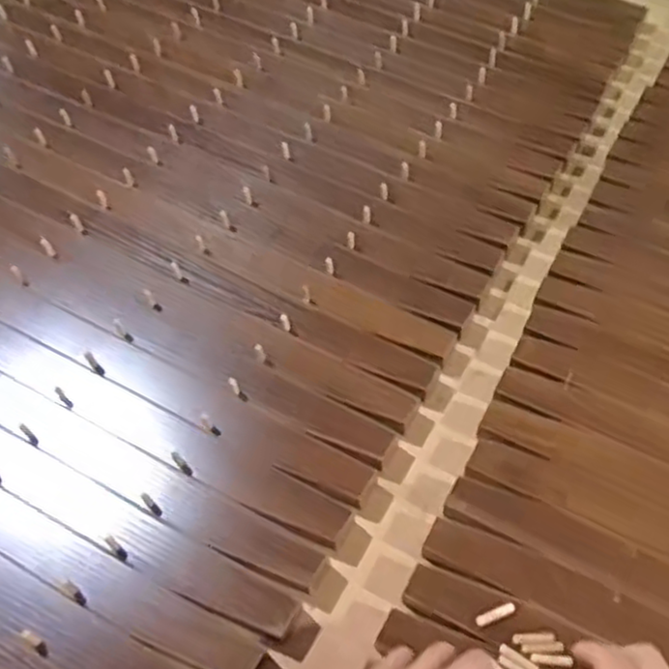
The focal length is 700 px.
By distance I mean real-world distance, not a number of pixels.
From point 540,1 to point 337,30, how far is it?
0.930ft

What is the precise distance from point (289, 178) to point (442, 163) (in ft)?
0.57

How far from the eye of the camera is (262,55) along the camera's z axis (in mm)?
884

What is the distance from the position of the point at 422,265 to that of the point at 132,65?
44.8 centimetres

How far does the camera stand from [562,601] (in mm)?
517

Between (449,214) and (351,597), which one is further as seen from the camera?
(449,214)

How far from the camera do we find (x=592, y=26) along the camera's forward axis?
90.7 cm

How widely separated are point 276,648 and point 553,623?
0.21 m

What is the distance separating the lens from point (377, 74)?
0.87 m

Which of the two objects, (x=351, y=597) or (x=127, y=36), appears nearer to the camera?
(x=351, y=597)

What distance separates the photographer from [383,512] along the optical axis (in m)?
0.58

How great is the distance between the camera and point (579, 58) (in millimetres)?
893

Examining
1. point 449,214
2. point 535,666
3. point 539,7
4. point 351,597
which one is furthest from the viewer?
point 539,7

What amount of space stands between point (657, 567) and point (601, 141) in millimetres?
517

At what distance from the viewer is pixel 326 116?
32.25 inches

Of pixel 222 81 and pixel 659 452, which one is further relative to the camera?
pixel 222 81

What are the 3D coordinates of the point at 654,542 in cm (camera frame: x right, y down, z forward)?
(25.9, 16.8, 53.5)

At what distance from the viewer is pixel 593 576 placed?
52.7 centimetres

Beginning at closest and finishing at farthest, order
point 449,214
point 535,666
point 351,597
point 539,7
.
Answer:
point 535,666
point 351,597
point 449,214
point 539,7

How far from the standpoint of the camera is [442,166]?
78.9 centimetres

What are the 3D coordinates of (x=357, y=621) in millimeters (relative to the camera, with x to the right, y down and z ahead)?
(19, 215, 525)

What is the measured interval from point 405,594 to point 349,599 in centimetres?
4.3

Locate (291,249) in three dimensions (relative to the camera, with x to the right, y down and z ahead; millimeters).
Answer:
(-42, -89, 751)
